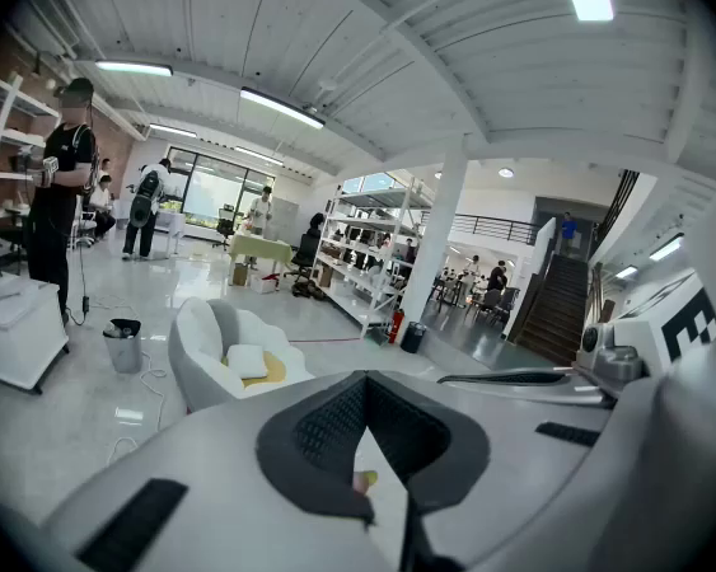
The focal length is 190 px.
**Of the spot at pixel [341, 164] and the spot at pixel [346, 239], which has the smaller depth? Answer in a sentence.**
Of the spot at pixel [346, 239] and the spot at pixel [341, 164], the one nearer the lens is the spot at pixel [346, 239].

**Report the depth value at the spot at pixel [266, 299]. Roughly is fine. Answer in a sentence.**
The spot at pixel [266, 299] has a depth from the camera of 2.6 m.

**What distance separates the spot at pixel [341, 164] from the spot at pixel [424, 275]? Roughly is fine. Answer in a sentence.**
Taking depth into account, the spot at pixel [341, 164] and the spot at pixel [424, 275] are 3.7 m apart.

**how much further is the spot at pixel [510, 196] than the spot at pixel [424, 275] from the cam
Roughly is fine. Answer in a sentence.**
Taking the spot at pixel [424, 275] as the reference, the spot at pixel [510, 196] is farther away by 3.6 m.

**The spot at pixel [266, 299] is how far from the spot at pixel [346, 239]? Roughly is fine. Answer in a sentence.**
Measured point to point, the spot at pixel [346, 239] and the spot at pixel [266, 299] are 1.5 m apart.

